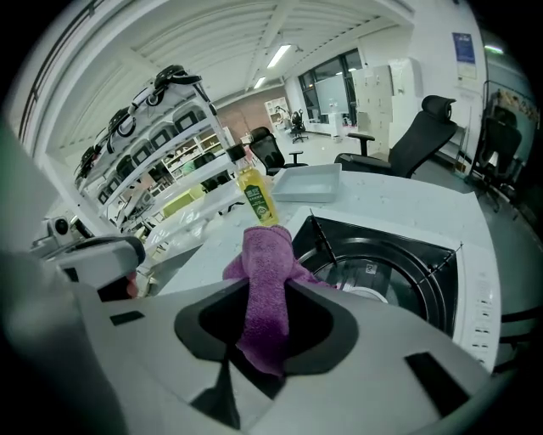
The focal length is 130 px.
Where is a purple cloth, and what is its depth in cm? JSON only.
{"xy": [266, 260], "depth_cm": 9.6}
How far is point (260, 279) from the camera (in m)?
0.086
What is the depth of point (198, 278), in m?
0.285
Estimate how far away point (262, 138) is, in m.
1.755
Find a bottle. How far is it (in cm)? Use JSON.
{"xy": [251, 184], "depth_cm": 25.6}
